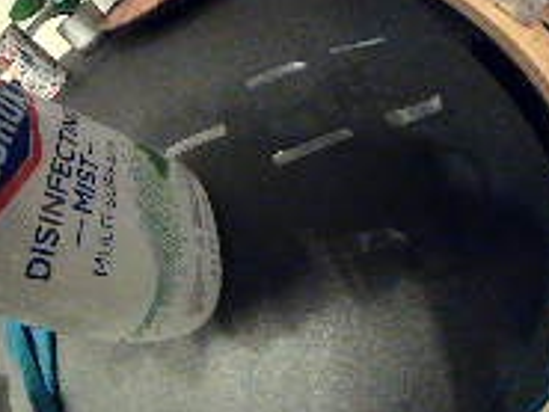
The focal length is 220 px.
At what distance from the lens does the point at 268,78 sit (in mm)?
154

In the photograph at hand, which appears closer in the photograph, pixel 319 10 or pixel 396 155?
pixel 396 155

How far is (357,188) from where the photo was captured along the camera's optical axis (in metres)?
0.120

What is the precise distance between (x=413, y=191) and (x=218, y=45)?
0.685 ft

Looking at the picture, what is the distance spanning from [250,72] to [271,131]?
0.065 m

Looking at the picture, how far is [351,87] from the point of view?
0.138 meters

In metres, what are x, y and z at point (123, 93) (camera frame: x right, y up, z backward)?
(-0.168, 0.128, -0.196)

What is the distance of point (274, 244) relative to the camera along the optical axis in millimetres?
120

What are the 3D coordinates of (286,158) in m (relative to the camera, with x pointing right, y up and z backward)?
(0.008, 0.028, -0.133)

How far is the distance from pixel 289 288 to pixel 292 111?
0.360ft

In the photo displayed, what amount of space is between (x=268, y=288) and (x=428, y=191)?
10.2 cm

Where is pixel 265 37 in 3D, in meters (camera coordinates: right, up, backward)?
(-0.003, 0.154, -0.172)

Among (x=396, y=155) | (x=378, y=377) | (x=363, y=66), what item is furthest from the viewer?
(x=363, y=66)

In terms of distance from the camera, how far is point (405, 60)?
138mm

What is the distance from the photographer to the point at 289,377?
9.8cm

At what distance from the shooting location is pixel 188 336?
0.368ft

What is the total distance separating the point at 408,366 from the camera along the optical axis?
0.089 metres

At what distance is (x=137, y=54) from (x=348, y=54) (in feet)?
0.856

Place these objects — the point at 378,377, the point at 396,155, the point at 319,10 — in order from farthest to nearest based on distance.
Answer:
1. the point at 319,10
2. the point at 396,155
3. the point at 378,377

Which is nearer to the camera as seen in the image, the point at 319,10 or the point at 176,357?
the point at 176,357

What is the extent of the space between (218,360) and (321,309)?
0.207 ft

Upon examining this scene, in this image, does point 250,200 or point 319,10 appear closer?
point 250,200

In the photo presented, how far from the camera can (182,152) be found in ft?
0.492
